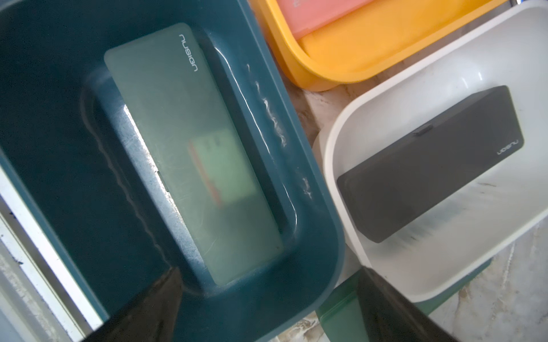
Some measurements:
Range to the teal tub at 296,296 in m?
0.154
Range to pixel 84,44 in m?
0.139
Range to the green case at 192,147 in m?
0.157
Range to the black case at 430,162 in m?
0.190
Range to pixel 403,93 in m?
0.208
